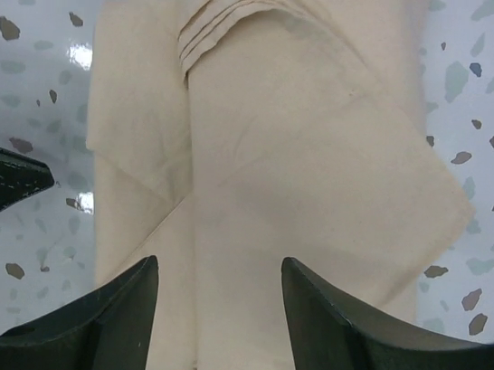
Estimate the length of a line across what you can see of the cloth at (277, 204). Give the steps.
Real size ≈ 23.0 cm
Opposite edges: (95, 215), (463, 194)
Apparent size = √((463 − 95)² + (215 − 194)²) = 369 px
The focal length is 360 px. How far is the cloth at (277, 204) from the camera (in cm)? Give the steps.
Depth = focal length × real size / apparent size = 360 × 23.0 / 369 = 22.4 cm
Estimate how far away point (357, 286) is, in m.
0.211
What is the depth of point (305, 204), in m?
0.205
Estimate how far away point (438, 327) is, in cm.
29.5
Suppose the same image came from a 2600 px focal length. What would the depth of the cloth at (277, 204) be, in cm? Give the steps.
Depth = focal length × real size / apparent size = 2600 × 23.0 / 369 = 162.1 cm
